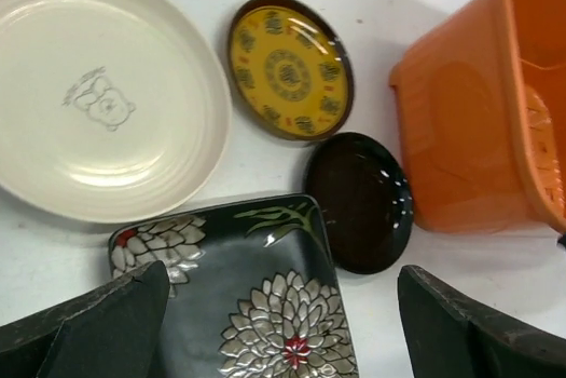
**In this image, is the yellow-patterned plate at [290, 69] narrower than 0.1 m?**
no

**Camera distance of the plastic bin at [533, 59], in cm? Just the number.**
59.6

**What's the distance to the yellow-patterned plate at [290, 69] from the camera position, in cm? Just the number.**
43.3

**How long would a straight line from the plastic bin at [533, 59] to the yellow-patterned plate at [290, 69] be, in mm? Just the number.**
388

